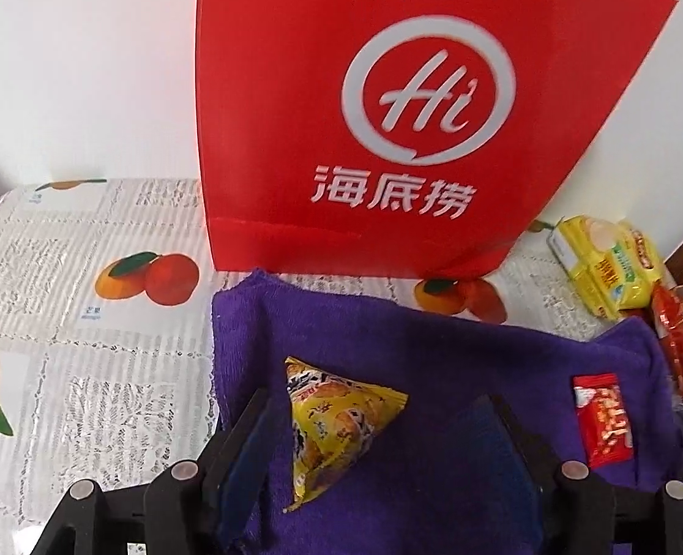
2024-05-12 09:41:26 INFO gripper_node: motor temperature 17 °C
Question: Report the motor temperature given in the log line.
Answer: The motor temperature is 17 °C.

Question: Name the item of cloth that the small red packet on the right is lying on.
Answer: A purple towel

Question: Figure out whether the surface at <256, 123> or the surface at <324, 345> is nearer the camera.
Answer: surface at <256, 123>

Question: Of the surface at <252, 206> and the yellow triangular snack packet at <334, 429>, which sits deeper in the scene?
Answer: surface at <252, 206>

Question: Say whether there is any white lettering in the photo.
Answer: Yes, there is white lettering in view.

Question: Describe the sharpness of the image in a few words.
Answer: Slightly soft and grainy

